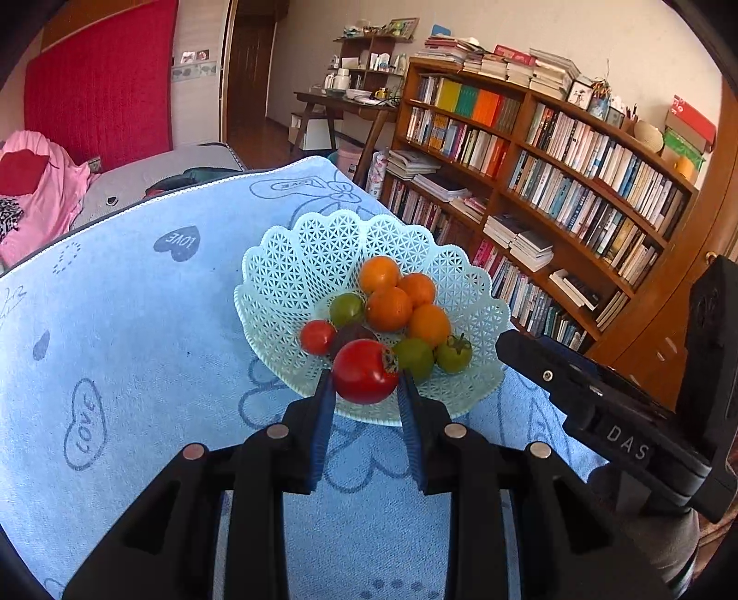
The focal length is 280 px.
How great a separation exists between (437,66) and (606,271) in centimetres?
131.3

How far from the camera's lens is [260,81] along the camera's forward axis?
3.662m

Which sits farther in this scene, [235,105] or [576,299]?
[235,105]

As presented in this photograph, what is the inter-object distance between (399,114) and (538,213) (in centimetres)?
105.5

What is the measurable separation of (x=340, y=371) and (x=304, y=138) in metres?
2.878

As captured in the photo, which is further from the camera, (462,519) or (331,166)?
(331,166)

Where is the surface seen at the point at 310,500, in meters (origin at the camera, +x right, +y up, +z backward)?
(-0.035, -0.125, -0.148)

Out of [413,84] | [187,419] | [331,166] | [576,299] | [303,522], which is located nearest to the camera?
[303,522]

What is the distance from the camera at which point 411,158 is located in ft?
5.113

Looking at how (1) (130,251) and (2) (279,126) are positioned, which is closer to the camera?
(1) (130,251)

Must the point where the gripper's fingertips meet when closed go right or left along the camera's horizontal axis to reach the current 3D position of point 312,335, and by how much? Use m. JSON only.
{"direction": "left", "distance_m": 0.039}

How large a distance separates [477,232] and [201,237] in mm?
1336

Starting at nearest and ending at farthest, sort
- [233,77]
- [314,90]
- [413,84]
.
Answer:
[413,84] → [314,90] → [233,77]

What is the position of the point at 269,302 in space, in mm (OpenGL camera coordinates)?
(-75, 2, -210)

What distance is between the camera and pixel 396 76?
1.646 meters

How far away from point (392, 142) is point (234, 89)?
13.231ft

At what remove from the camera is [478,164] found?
127.9 cm

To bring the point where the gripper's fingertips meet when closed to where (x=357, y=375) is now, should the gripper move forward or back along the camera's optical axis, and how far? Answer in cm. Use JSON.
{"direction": "back", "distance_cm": 2.1}

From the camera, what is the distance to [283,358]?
16.9 cm

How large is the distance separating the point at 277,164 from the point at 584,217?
2.601 m

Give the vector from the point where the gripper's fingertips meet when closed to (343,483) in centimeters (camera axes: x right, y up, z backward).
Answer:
(-1.4, -8.2, -2.8)

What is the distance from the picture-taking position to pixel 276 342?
0.181 meters

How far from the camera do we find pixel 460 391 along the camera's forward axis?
175 mm

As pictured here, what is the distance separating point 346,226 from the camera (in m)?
0.280

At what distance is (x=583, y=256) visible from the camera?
1.042 metres

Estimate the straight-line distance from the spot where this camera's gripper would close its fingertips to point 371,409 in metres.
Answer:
0.025

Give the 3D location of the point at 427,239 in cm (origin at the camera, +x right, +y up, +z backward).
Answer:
(6.4, 6.8, -28.6)
